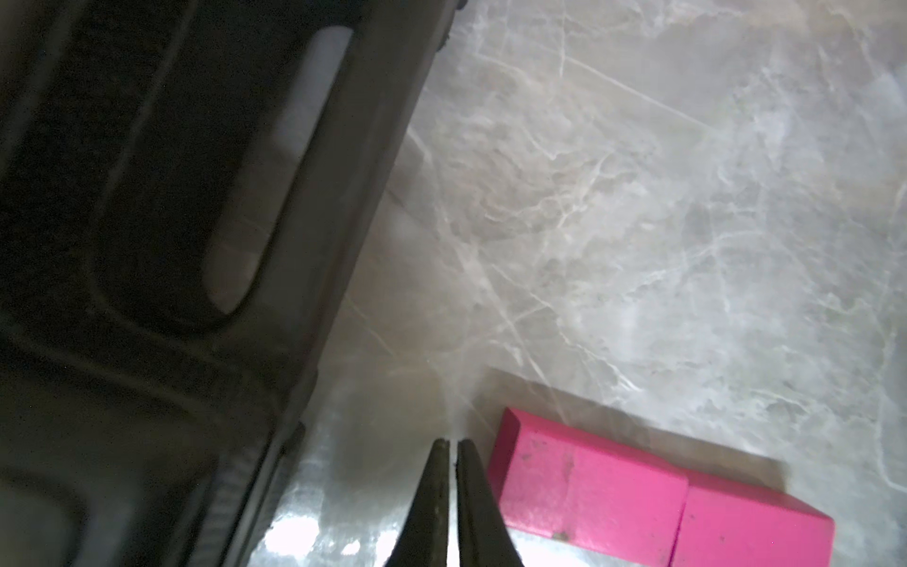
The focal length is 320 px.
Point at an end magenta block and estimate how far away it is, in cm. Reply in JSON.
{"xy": [584, 491], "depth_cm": 9.7}
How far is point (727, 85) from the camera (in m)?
0.13
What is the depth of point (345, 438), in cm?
10.2
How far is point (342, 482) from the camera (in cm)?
10.1
